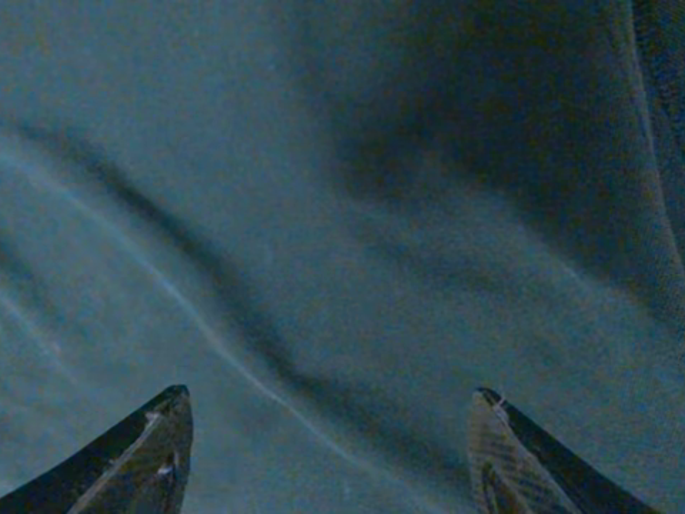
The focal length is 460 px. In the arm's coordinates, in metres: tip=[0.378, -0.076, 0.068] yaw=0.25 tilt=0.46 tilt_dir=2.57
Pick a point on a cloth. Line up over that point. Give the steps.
Cloth: pixel (237, 172)
Where the gripper would land: (400, 330)
Offset right in the picture ≈ -0.066 m
Offset up in the picture ≈ 0.058 m
Picture right, in the arm's axes = (cos(yaw), sin(yaw)) = (cos(0.25), sin(0.25)) = (0.969, 0.247)
Picture up, in the arm's axes = (-sin(yaw), cos(yaw)) = (-0.247, 0.969)
Move = offset right × picture right + offset up × picture up = -0.066 × (0.969, 0.247) + 0.058 × (-0.247, 0.969) = (-0.078, 0.040) m
New position = tip + move = (0.378, -0.076) + (-0.078, 0.040) = (0.300, -0.036) m
Distance to move = √((-0.078)² + 0.040²) = 0.088 m
Lined up before moving (within 0.02 m)? 0.088 ≥ 0.02, so no
